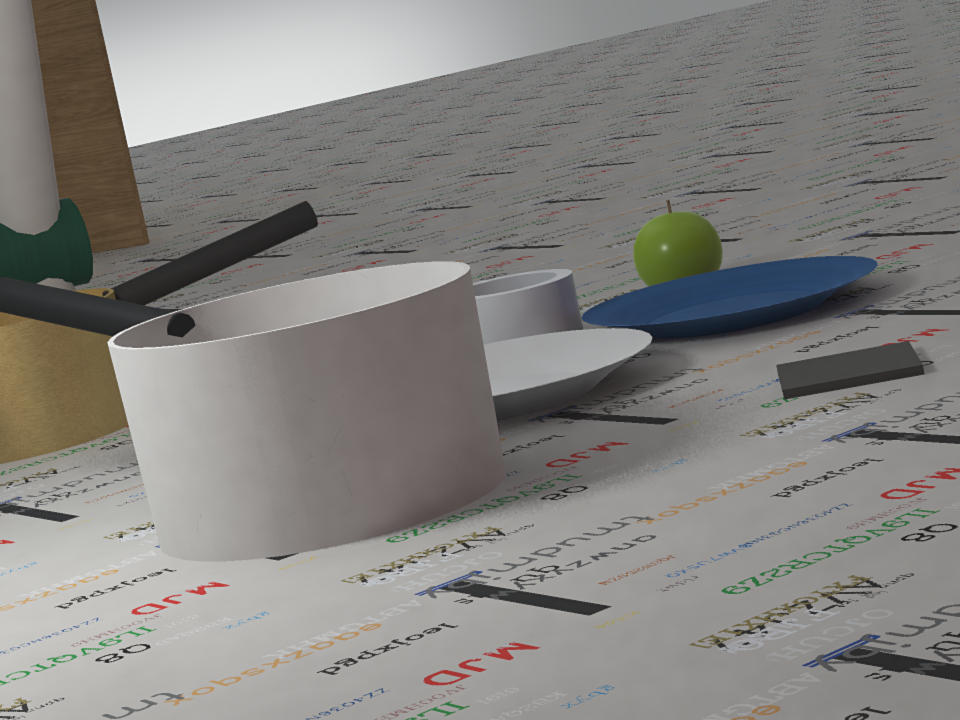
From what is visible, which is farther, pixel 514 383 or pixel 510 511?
pixel 514 383

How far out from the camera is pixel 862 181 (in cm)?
228.8

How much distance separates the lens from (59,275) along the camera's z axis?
1.94 metres

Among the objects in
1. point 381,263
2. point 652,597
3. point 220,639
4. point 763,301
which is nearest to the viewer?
point 652,597

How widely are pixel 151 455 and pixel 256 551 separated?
0.265 ft

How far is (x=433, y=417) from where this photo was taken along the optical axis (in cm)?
121.4

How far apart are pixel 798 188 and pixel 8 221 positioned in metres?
0.82

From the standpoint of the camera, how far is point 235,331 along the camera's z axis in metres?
1.36

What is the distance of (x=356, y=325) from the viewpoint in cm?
118.6

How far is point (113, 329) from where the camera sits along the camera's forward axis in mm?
1369

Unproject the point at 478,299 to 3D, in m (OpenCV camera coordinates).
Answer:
(-0.001, -0.042, 1.650)

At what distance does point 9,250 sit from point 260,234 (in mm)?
249

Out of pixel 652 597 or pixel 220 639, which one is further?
pixel 220 639

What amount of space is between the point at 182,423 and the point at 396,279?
19.8cm

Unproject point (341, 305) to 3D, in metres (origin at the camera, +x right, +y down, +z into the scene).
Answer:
(-0.081, -0.032, 1.371)

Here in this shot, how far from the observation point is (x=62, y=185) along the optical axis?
322.4 centimetres

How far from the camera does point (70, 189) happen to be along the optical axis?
3.22m

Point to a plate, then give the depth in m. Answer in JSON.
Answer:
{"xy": [731, 297], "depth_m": 1.713}
